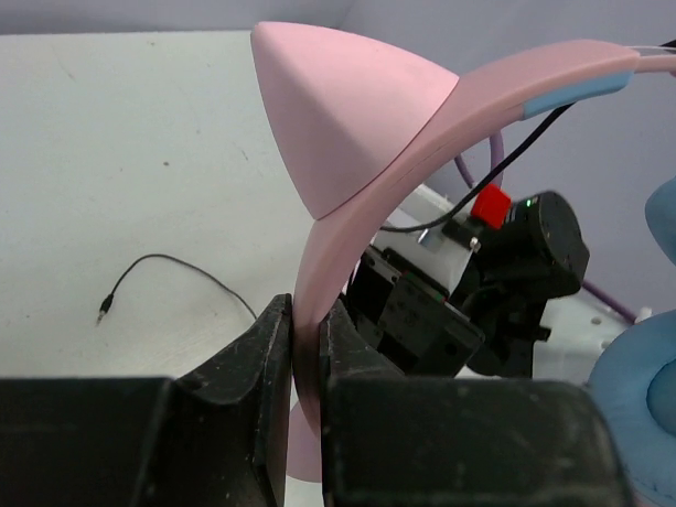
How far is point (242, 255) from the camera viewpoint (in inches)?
21.68

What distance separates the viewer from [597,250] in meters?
0.653

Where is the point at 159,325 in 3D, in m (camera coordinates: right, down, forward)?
(-0.196, 0.079, 0.466)

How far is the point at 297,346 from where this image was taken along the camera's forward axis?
0.124 metres

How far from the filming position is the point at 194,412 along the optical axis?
44mm

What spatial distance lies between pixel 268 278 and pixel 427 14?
1.702 feet

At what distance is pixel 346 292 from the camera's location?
0.309m

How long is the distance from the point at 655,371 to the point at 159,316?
43.9 cm

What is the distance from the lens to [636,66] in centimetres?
9.5

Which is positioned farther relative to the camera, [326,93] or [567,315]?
[567,315]

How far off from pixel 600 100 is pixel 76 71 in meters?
0.692

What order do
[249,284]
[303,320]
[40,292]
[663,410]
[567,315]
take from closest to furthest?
[303,320]
[663,410]
[567,315]
[40,292]
[249,284]

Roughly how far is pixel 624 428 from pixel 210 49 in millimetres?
711

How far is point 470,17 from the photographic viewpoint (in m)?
0.676

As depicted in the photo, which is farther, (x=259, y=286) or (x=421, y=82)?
(x=259, y=286)

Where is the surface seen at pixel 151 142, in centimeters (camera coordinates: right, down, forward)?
(-24.2, -14.4, 55.4)

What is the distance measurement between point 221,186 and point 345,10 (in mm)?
479

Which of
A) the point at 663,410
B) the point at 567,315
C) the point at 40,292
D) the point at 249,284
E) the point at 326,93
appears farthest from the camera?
the point at 249,284

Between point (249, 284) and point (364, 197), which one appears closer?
point (364, 197)

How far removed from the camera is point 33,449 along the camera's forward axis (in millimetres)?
31

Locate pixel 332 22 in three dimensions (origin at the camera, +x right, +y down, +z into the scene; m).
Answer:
(-0.011, -0.448, 0.839)

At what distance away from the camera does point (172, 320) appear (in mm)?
475

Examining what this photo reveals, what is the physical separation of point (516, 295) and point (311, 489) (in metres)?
0.321
